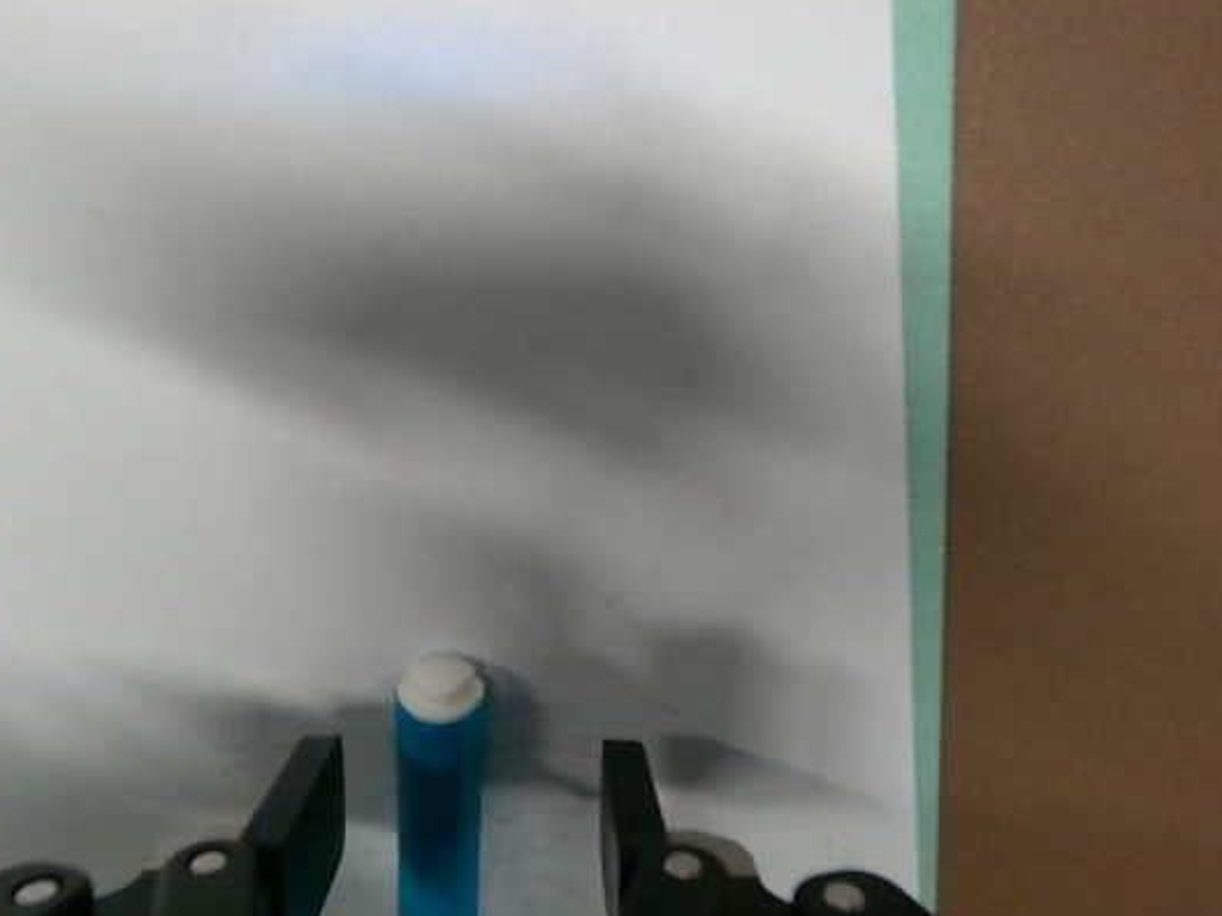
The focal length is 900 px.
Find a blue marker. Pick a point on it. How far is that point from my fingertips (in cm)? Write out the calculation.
Where the fingertips would meet: at (477, 792), depth ≈ 16.4 cm
Blue marker: at (441, 694), depth ≈ 15.7 cm
Forward = object depth - fingertip depth = 15.7 - 16.4 = -0.7 cm
Right of the fingertips ≈ -0.6 cm
Down from the fingertips ≈ -2.0 cm
Straight-line distance = sqrt(forward^2 + right^2 + down^2) = sqrt((-0.7)^2 + (-0.6)^2 + (-2.0)^2) = 2.2 cm
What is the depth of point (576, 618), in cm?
16.0
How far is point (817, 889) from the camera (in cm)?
11.0
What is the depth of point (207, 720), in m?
0.170
